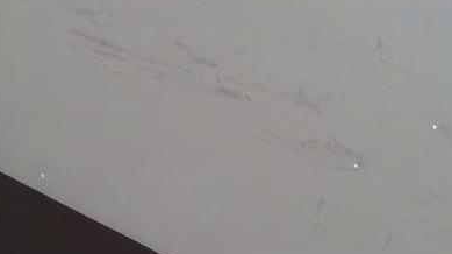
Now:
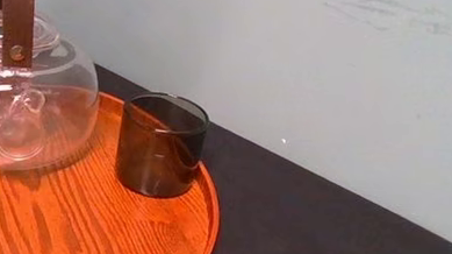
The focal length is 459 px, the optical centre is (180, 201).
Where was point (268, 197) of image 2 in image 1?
[10, 234]
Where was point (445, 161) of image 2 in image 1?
[179, 195]
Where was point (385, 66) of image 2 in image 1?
[122, 108]
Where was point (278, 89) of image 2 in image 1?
[32, 124]
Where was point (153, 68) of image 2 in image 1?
out of view
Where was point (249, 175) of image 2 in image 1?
out of view
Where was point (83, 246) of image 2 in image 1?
out of view
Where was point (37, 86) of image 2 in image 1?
out of view
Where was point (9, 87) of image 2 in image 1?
out of view
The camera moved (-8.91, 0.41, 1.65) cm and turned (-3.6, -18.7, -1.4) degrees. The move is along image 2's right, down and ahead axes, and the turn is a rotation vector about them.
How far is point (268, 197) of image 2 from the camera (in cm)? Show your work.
Match in image 1: (10, 234)
Lens distortion: small
Corrected for the turn = (10, 234) rotated by (3.6, 18.7, 1.4) degrees = (167, 202)
Disparity in x = 167 − 268 = -101 px
Pixels from centre = 167 − 180 = -13 px
Depth = (focal length × move right − pixels from centre × move ahead) / disparity = (459 × (-8.91) − (-13) × 1.65) / (-101) = (-4089.69 − (-21.45)) / (-101) = -4068.24 / (-101) = 40.3 cm
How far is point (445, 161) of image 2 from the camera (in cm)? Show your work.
Match in image 1: (179, 195)
Lens distortion: small
Corrected for the turn = (179, 195) rotated by (3.6, 18.7, 1.4) degrees = (335, 167)
Disparity in x = 335 − 445 = -110 px
Pixels from centre = 335 − 180 = 155 px
Depth = (focal length × move right − pixels from centre × move ahead) / disparity = (459 × (-8.91) − 155 × 1.65) / (-110) = (-4089.69 − 255.75) / (-110) = -4345.44 / (-110) = 39.5 cm
